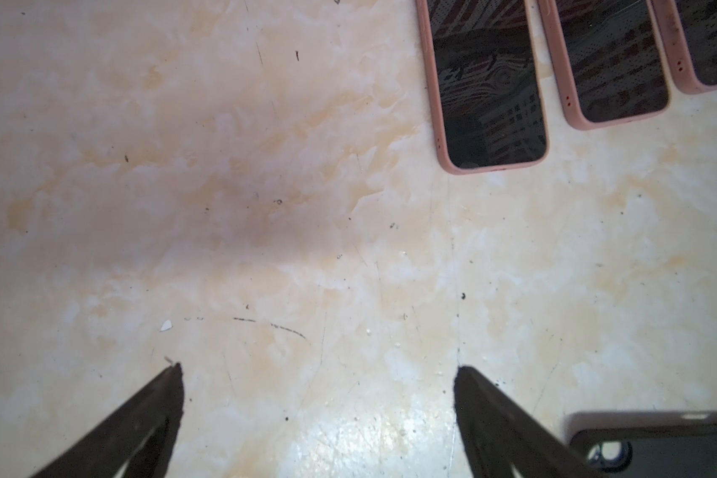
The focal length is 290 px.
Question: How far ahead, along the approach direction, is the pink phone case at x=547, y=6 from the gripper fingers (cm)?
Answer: 18.7

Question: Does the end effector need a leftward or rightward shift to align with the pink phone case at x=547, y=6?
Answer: right

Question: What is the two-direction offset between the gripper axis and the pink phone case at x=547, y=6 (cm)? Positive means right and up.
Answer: [16.9, 12.6]

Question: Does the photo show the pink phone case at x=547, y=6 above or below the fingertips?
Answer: above

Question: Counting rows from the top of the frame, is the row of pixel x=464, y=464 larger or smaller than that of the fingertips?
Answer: larger

